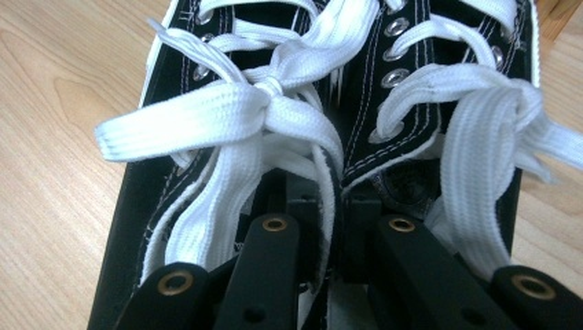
(1) So is the surface at x=332, y=209 further from the camera than 20 cm, would you say?
1: No 2: Yes
Solution: 1
(2) Which of the two, the surface at x=24, y=201 or the surface at x=304, y=205, is further from the camera?
1: the surface at x=304, y=205 2: the surface at x=24, y=201
Solution: 2
(3) So how far is the surface at x=200, y=288 from the surface at x=39, y=156?
1: 17 cm 2: 12 cm 3: 37 cm 4: 25 cm
Solution: 1
(4) Give me the direct distance from the surface at x=332, y=209 to the surface at x=193, y=237.
1: 4 cm 2: 7 cm
Solution: 1
